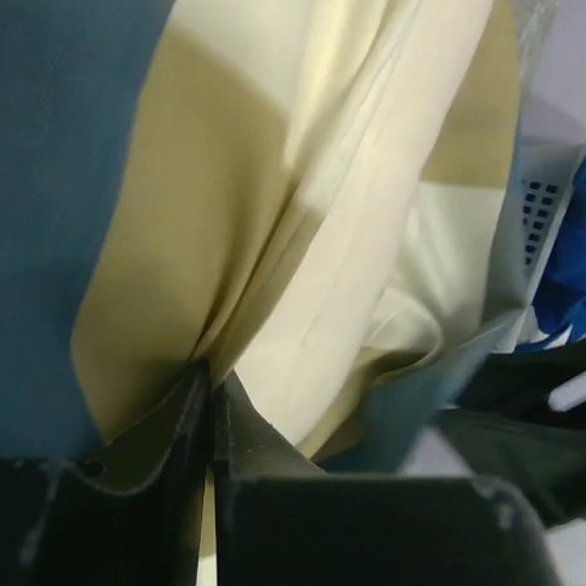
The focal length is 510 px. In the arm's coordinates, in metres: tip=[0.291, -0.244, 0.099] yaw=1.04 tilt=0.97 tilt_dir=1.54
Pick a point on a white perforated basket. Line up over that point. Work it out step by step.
White perforated basket: at (538, 215)
Where the gripper would land: (189, 366)
Error right in the picture ≈ 0.402 m
Error up in the picture ≈ -0.037 m (measured in the arm's xy plane; from this camera angle, the point appears above the landing spot)
Picture right, in the arm's axes = (cos(yaw), sin(yaw)) = (cos(1.04), sin(1.04)) = (0.506, 0.862)
Picture up, in the arm's axes = (-sin(yaw), cos(yaw)) = (-0.862, 0.506)
Move = error right × picture right + error up × picture up = 0.402 × (0.506, 0.862) + (-0.037) × (-0.862, 0.506) = (0.235, 0.328) m
New position = tip + move = (0.291, -0.244) + (0.235, 0.328) = (0.526, 0.084) m
Length of the move = √(0.235² + 0.328²) = 0.403 m
Lined up before the move (within 0.02 m)? 0.403 ≥ 0.02, so no
